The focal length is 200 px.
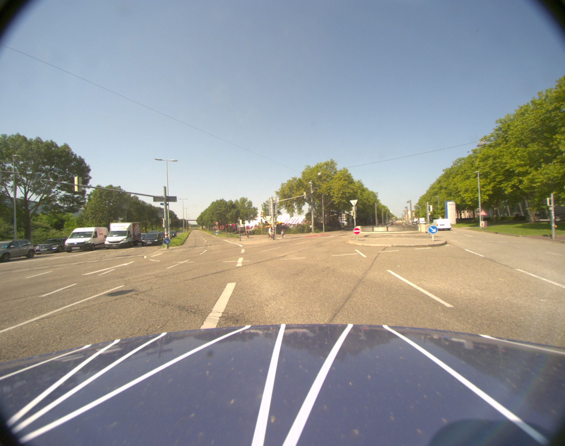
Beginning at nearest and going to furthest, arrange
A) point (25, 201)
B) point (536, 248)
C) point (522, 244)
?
1. point (536, 248)
2. point (522, 244)
3. point (25, 201)

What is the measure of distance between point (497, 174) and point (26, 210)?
63478mm

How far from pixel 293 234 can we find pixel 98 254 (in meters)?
31.2

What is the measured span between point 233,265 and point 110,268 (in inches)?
287

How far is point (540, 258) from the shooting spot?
9.15 metres

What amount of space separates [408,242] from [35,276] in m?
22.5

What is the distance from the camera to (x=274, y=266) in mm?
8915

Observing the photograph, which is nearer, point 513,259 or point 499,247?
point 513,259

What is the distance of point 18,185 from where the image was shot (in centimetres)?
2229

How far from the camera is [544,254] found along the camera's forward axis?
10.2 metres

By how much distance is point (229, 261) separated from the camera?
10.8 m

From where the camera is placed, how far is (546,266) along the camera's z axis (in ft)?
25.1

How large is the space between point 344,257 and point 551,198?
79.2 feet

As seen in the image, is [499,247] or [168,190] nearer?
[499,247]

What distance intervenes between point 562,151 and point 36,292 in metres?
34.2

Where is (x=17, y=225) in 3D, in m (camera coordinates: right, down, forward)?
(-32.39, -0.02, 24.15)

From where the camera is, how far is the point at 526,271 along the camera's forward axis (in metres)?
6.82

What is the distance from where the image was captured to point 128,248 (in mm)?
22727

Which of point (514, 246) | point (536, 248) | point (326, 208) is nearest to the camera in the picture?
point (536, 248)

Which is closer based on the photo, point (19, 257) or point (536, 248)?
point (536, 248)

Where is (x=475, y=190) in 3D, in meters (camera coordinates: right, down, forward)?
(30.74, -5.61, 31.73)

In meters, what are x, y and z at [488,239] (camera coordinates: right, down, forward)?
(18.19, 1.26, 17.61)

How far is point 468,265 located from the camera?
26.4 ft
